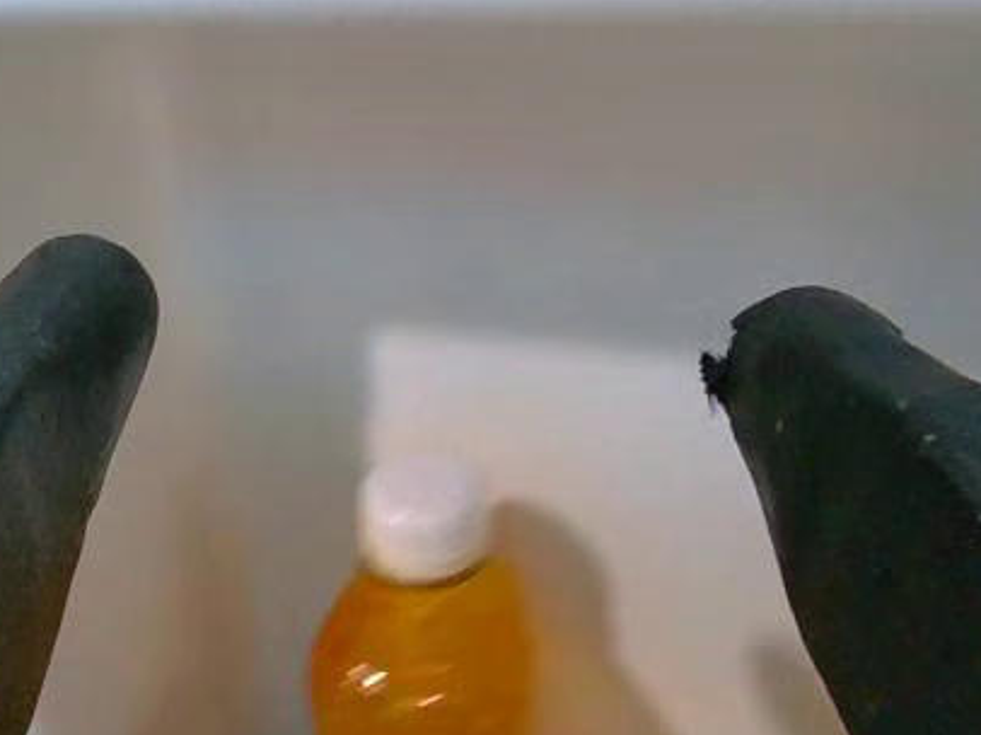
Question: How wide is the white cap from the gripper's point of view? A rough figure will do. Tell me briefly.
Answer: About 3 cm across.

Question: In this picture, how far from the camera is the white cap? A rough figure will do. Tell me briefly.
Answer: 23 cm from the camera.

